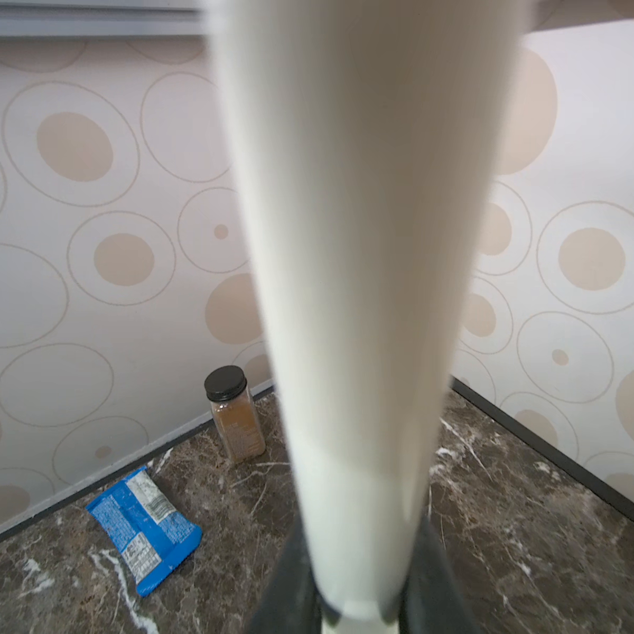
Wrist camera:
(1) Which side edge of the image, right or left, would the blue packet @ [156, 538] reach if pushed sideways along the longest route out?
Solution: right
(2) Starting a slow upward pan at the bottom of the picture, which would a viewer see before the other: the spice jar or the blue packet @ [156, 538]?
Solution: the blue packet
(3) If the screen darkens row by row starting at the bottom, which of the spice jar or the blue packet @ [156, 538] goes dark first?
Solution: the blue packet
